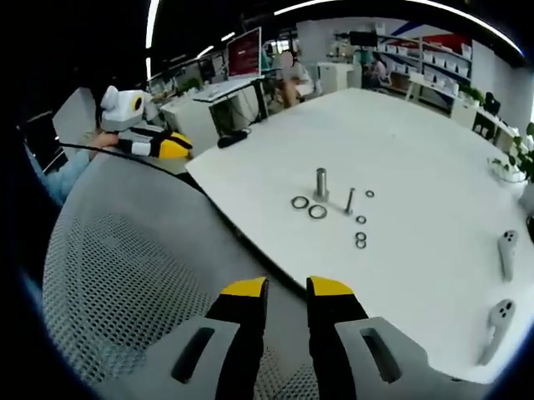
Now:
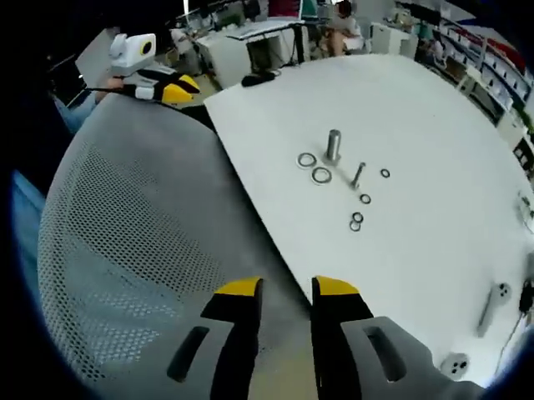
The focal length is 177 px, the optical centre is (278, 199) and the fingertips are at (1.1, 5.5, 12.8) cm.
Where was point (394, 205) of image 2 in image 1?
[387, 217]
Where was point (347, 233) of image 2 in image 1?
[354, 252]
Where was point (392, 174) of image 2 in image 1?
[377, 193]
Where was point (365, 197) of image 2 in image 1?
[360, 219]
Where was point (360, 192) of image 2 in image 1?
[355, 216]
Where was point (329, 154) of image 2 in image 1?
[319, 191]
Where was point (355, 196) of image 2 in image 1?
[351, 220]
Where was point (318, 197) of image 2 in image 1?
[319, 231]
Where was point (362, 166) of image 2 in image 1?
[352, 191]
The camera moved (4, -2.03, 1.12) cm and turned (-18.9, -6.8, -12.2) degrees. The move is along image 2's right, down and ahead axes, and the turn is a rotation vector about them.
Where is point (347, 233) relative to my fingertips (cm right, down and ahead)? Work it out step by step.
Match in image 1: (354, 252)
Lens distortion: too large to triangulate
Depth by eye: about 24.3 cm
Right of the camera: about 10.2 cm
Down from the camera: about 5.0 cm
Offset = (right, down, depth) - fingertips = (10.2, 5.0, 24.3) - (1.1, 5.5, 12.8) = (9.1, -0.5, 11.5) cm
Would closing now pinch that exact spot? no
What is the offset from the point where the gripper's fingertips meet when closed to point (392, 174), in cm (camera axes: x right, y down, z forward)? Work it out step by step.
Match in image 1: (377, 193)
Lens distortion: too large to triangulate
Depth by eye: about 27.3 cm
Right of the camera: about 21.0 cm
Down from the camera: about -4.7 cm
Offset = (right, down, depth) - fingertips = (21.0, -4.7, 27.3) - (1.1, 5.5, 12.8) = (19.9, -10.2, 14.5) cm
Would closing now pinch that exact spot? no
